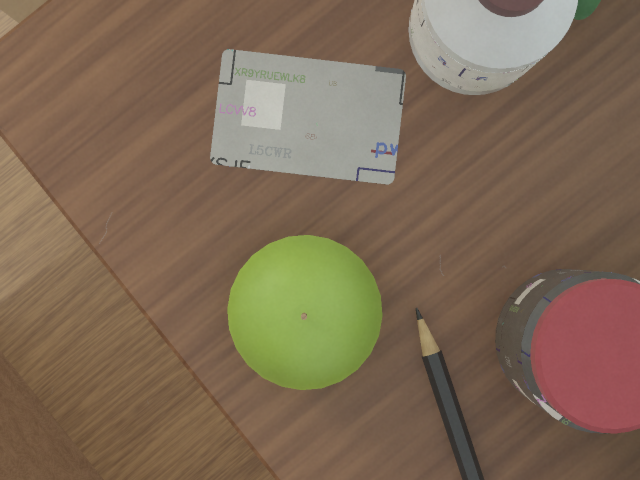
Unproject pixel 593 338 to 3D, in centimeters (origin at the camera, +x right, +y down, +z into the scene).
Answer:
(10.5, 3.8, 49.7)

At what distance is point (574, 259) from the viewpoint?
0.600 meters

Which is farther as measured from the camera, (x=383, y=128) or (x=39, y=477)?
(x=39, y=477)

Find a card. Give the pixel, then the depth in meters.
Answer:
(308,116), 0.599 meters

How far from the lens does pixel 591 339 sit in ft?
1.629

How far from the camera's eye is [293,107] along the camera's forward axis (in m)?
0.599

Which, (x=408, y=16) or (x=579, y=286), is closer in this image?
(x=579, y=286)

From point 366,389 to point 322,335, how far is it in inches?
2.79

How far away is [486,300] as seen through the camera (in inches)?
23.60

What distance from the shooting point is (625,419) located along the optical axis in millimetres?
496

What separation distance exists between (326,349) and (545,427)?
0.125m

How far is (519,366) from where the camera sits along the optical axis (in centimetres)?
52.5

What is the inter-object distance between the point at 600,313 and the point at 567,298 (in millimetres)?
14

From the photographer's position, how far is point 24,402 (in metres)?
1.408

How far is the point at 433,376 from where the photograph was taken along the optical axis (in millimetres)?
590

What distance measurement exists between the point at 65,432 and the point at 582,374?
1.060 metres

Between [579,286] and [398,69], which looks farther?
[398,69]

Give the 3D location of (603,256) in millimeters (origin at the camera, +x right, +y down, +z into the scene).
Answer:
(132, 8, 600)
